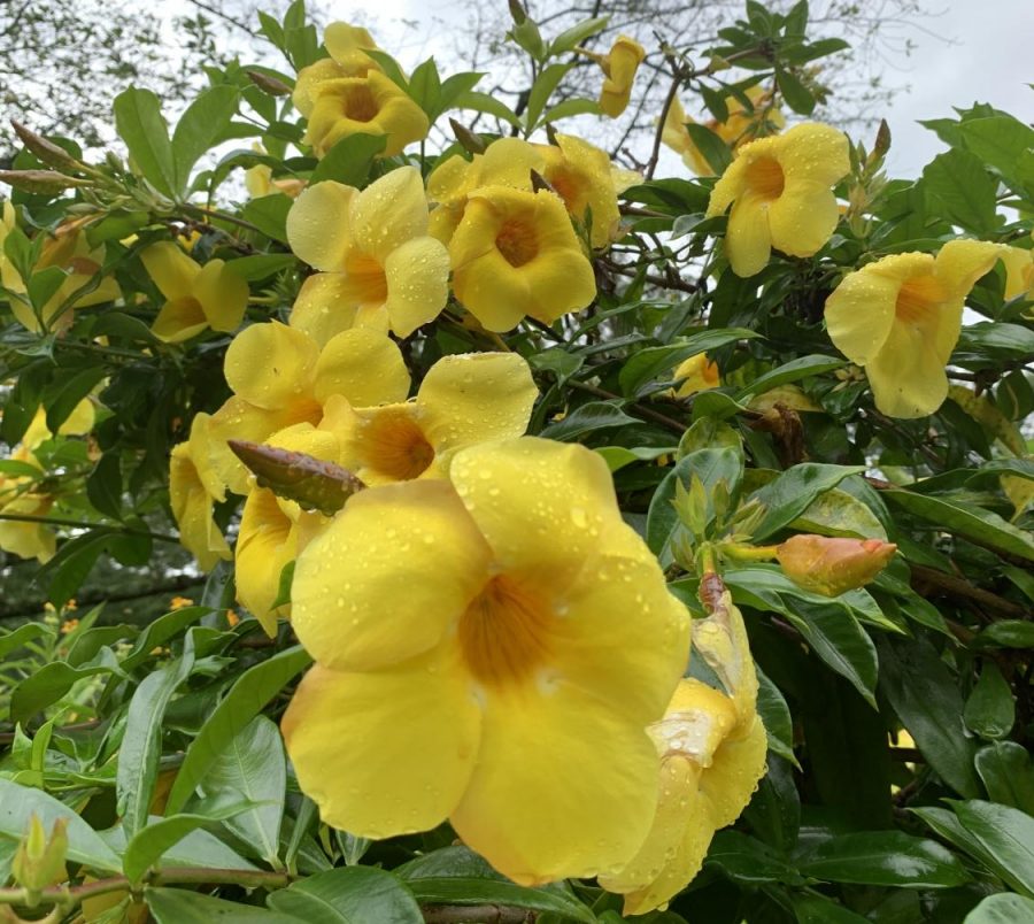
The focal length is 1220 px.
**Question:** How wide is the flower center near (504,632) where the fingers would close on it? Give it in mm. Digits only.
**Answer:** 24

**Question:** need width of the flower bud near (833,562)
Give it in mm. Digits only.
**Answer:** 15

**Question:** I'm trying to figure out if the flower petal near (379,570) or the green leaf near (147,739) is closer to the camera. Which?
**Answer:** flower petal

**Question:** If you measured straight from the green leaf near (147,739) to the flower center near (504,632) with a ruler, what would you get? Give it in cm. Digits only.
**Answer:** 11.8

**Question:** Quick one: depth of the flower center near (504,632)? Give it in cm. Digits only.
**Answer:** 32.5

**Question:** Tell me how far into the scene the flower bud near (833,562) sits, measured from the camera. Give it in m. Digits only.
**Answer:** 0.323

